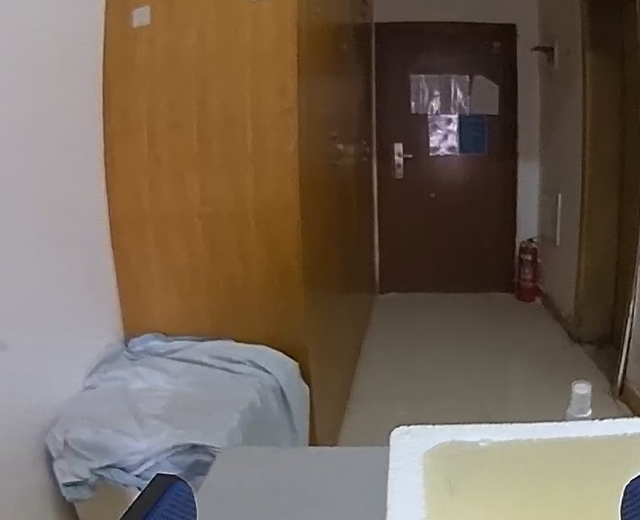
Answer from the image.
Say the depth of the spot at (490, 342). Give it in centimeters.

About 284.3 cm from the camera.

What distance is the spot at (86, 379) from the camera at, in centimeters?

Close to 133.4 cm.

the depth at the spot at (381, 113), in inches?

Close to 147.1 in.

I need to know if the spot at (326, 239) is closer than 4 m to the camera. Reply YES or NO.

YES

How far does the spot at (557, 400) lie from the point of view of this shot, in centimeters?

It's about 210.4 cm away.

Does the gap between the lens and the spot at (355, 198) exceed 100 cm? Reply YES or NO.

YES

